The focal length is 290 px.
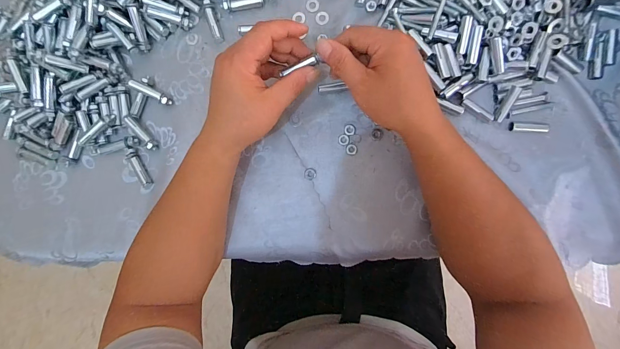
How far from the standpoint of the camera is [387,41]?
0.260 meters

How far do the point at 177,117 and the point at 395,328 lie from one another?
1.534 feet

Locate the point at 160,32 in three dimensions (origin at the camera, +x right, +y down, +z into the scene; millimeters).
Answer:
(-190, -180, 372)

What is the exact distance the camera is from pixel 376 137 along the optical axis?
1.173 ft

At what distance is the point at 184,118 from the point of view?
0.378 m

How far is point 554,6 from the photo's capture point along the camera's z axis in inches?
12.72

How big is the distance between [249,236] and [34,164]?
0.998 ft

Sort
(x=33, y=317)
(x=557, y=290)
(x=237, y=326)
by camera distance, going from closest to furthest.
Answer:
(x=557, y=290) < (x=237, y=326) < (x=33, y=317)

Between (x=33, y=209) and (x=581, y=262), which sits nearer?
(x=581, y=262)

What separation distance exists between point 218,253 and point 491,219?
29.4 cm

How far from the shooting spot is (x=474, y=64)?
1.090ft

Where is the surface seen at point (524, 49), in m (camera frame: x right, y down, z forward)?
(0.245, -0.143, 0.335)

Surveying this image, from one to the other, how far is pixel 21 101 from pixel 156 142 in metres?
0.168

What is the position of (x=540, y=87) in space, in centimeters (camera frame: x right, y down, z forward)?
(26.9, -10.2, 34.2)

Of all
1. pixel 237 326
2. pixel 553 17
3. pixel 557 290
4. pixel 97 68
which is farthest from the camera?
pixel 237 326

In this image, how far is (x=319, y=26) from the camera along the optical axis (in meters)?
0.366

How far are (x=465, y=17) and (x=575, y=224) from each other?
0.268 meters

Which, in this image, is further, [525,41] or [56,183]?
[56,183]

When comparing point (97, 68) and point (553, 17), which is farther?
point (97, 68)

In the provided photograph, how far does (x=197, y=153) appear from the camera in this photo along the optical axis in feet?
0.990

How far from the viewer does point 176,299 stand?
315mm

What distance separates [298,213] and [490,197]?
0.208 metres

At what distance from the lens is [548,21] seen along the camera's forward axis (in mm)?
322
